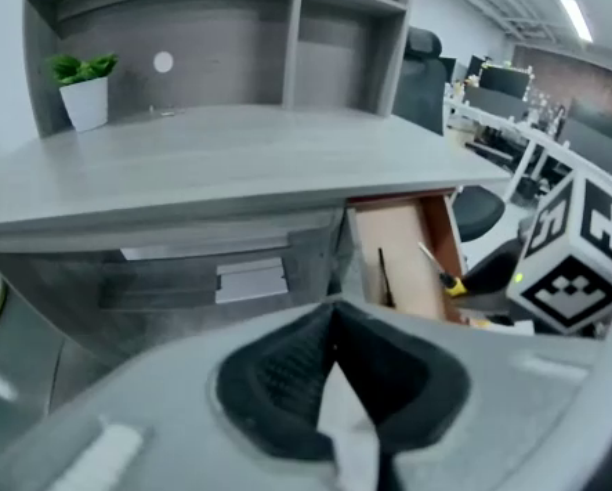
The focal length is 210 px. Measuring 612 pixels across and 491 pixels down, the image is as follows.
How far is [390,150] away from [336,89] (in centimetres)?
36.0

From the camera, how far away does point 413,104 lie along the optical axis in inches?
28.67

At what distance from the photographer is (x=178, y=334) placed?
2.290ft

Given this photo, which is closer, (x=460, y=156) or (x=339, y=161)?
(x=339, y=161)

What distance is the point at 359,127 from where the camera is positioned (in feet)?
1.085

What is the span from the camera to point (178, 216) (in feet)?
0.631

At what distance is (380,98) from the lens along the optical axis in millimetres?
437

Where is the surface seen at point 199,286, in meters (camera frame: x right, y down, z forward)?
(-0.300, 0.124, 0.576)

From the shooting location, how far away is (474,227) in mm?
594

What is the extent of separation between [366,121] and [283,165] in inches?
12.02

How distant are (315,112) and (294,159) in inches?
11.15

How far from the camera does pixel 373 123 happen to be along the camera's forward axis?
1.218 feet

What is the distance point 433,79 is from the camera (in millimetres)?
693

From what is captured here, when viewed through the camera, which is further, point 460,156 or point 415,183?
point 460,156

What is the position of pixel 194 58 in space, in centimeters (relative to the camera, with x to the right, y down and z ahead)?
(-28.0, -41.7, 34.0)

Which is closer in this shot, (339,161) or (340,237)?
(339,161)

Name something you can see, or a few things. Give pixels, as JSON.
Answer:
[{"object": "potted plant", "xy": [84, 91]}]

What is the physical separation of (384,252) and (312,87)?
45.8cm
